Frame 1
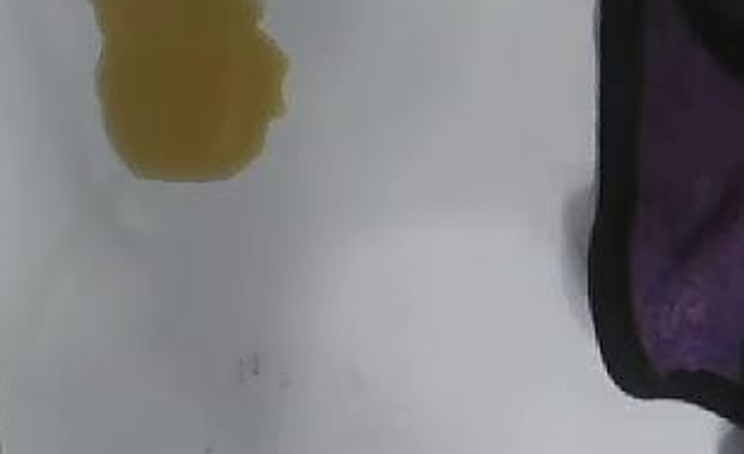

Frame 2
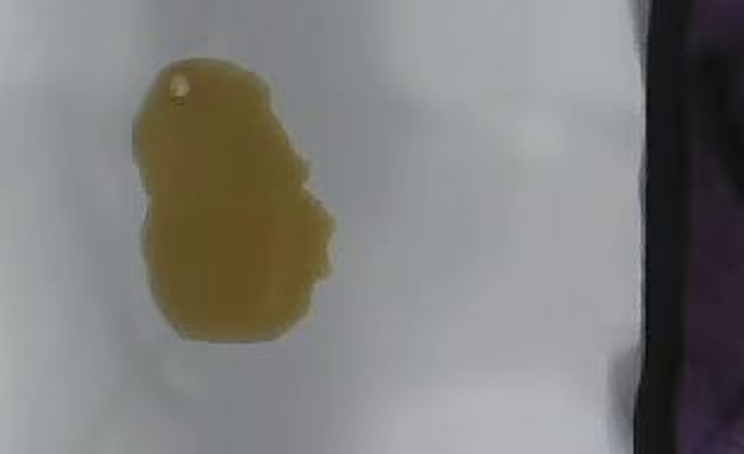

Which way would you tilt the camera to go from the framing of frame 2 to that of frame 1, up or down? down
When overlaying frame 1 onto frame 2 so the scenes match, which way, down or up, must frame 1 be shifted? down
